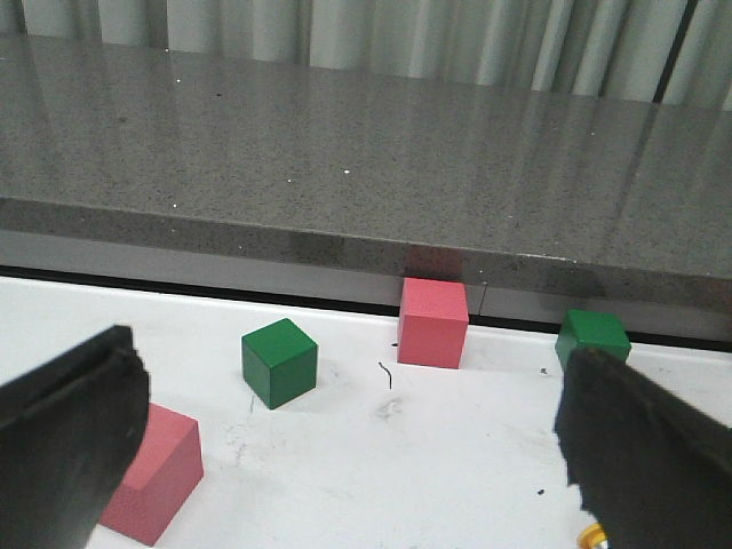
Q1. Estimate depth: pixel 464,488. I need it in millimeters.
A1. Approx. 431 millimeters.

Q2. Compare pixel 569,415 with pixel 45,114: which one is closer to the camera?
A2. Pixel 569,415.

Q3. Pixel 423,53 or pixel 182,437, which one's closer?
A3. Pixel 182,437.

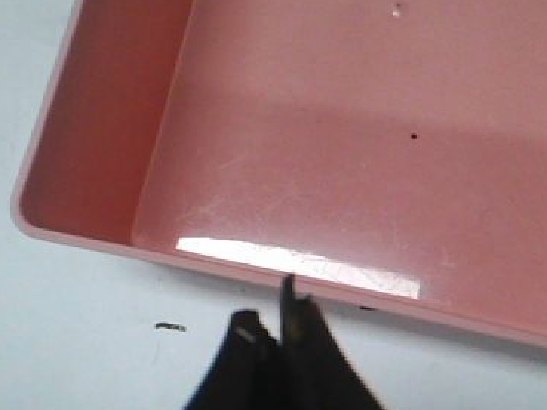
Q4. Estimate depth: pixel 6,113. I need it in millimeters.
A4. Approx. 393 millimeters.

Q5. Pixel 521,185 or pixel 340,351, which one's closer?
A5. Pixel 340,351.

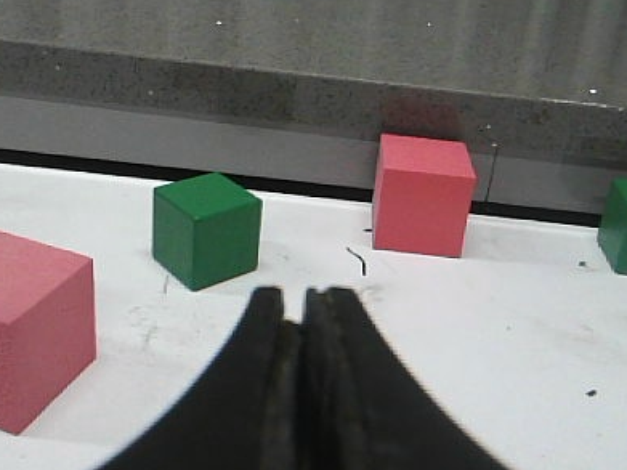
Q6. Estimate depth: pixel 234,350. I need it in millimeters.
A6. Approx. 101 millimeters.

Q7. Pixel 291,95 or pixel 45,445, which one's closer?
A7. Pixel 45,445.

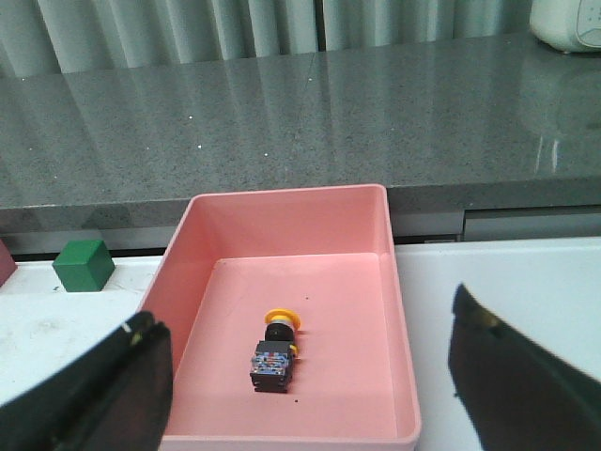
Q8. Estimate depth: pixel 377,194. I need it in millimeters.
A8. Approx. 546 millimeters.

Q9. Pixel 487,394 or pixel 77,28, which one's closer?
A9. Pixel 487,394.

